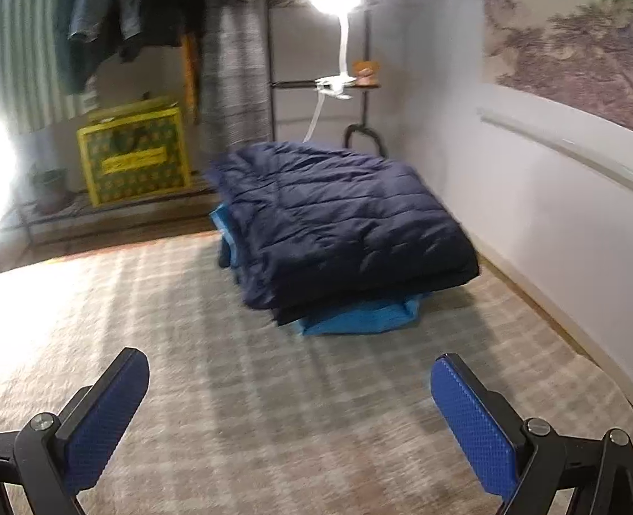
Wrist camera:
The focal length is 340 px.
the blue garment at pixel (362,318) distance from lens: 16.0in.
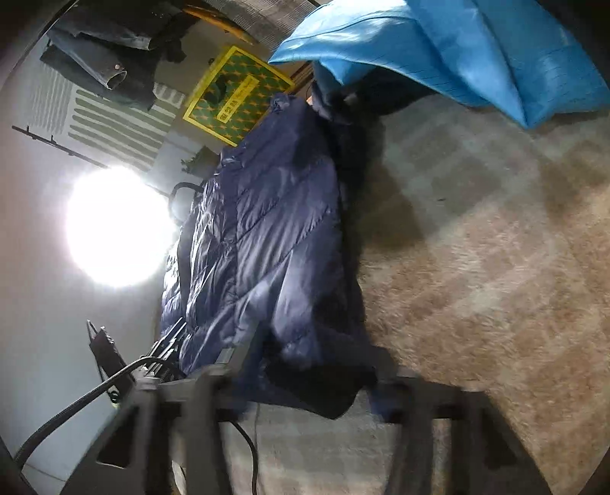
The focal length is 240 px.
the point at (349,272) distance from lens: 5.7in.
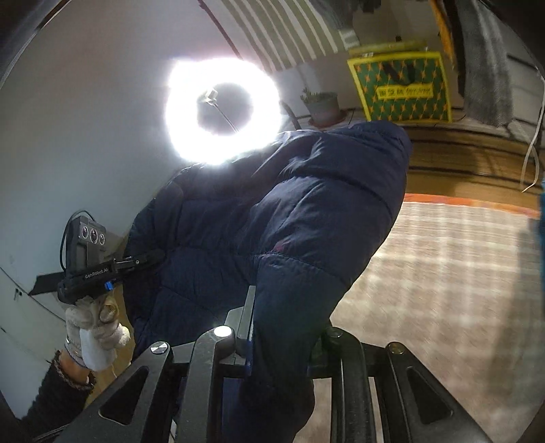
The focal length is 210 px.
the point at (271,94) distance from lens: 17.6in.
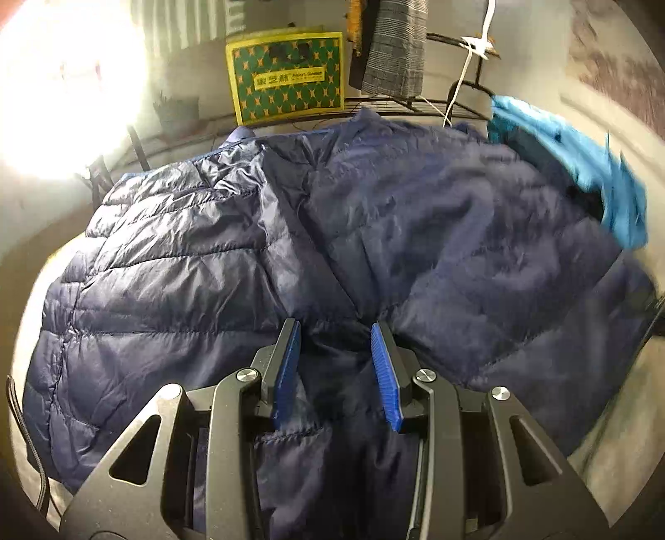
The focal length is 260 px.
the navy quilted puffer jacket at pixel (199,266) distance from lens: 5.6in.
